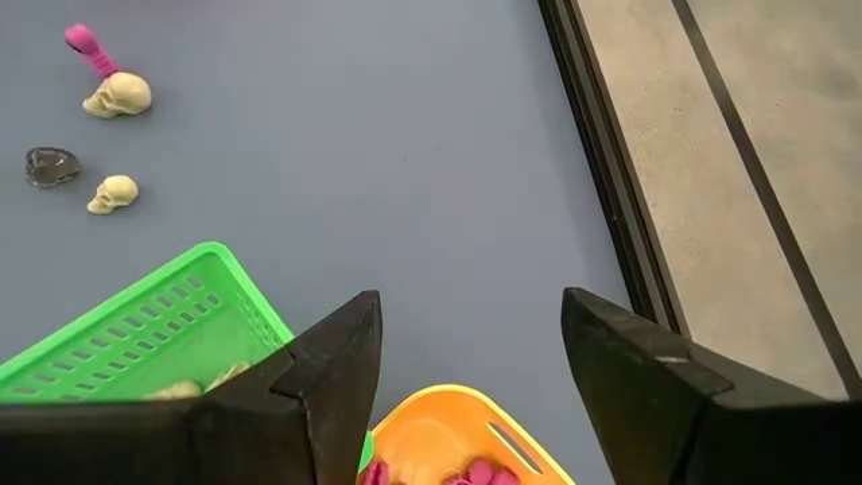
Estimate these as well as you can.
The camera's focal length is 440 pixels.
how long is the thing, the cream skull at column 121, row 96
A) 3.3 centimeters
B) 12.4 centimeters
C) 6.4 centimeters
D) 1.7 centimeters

A)

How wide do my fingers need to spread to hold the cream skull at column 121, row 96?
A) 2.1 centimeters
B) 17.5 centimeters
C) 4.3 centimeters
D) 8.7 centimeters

A)

